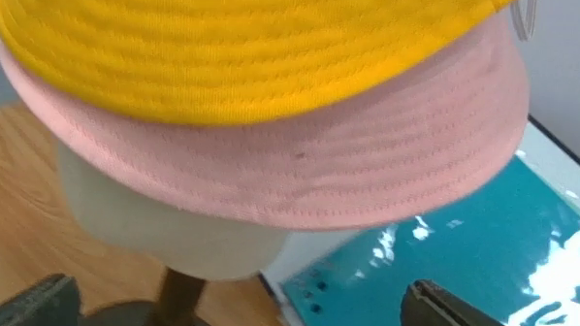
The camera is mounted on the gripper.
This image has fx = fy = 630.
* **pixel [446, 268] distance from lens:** 529 millimetres.
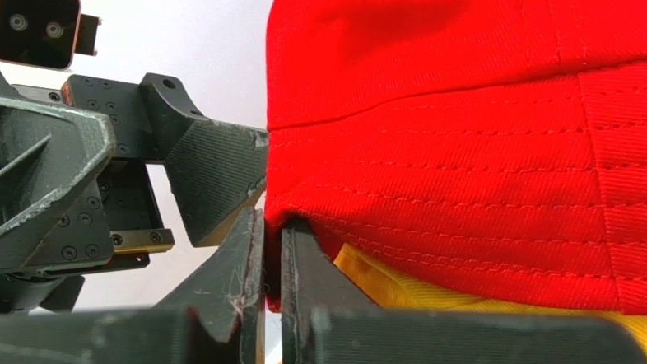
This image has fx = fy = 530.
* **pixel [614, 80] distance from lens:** 149 millimetres.
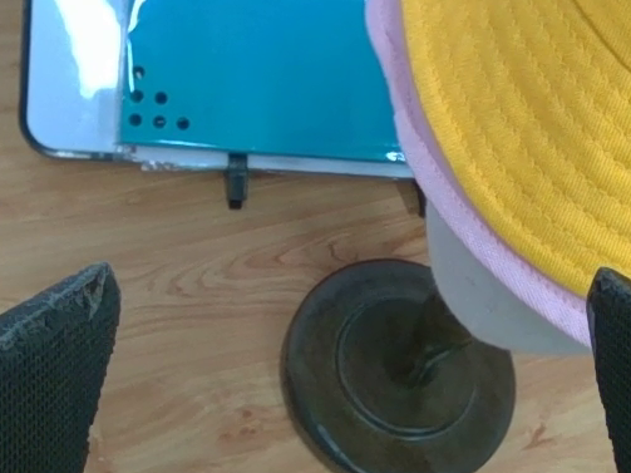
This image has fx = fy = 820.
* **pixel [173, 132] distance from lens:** 526 millimetres.
